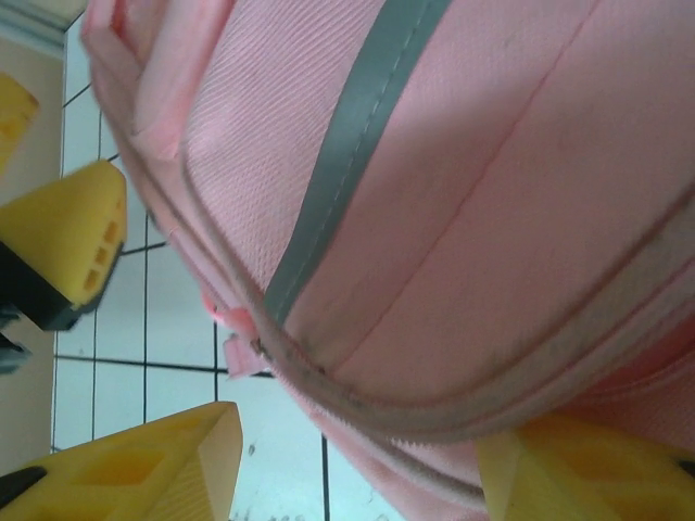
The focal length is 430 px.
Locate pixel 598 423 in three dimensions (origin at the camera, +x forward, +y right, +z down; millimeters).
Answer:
(80, 47, 30)

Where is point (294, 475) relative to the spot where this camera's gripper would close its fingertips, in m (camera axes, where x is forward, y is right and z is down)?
(0.160, -0.033, 0.090)

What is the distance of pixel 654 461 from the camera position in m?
0.06

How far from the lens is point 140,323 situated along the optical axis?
374 mm

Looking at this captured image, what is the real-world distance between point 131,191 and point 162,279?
10.0cm

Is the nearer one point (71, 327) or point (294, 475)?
point (71, 327)

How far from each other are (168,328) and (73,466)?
29.9 cm

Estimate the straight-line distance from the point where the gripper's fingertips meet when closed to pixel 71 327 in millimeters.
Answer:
169

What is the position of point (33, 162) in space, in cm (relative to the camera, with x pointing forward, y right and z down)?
(53.3, -39.4, -12.9)

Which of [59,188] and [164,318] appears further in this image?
[164,318]

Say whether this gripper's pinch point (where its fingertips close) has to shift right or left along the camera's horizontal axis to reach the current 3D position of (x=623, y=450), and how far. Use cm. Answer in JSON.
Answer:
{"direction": "right", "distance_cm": 4.1}

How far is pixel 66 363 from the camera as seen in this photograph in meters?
0.47

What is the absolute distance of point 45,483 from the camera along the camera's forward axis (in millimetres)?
61

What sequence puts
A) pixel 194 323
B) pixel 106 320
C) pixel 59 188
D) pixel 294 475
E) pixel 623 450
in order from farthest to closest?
pixel 106 320 > pixel 194 323 > pixel 294 475 > pixel 59 188 > pixel 623 450

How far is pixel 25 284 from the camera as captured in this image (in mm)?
185

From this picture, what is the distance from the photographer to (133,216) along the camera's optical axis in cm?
39.3

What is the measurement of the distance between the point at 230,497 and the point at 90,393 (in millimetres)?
418

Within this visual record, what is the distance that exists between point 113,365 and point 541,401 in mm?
419

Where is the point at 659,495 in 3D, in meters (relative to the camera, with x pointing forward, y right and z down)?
(0.057, 0.042, 0.031)

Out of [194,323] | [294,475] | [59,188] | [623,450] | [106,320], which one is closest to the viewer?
[623,450]

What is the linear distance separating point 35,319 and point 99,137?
0.34m

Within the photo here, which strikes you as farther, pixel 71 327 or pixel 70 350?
pixel 70 350

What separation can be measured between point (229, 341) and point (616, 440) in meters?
0.26

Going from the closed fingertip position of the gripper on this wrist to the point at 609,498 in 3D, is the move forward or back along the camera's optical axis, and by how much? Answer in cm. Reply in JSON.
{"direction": "back", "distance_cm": 3.7}

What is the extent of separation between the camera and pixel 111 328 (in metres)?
0.41

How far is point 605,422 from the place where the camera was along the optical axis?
80mm

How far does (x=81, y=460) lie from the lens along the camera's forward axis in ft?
0.22
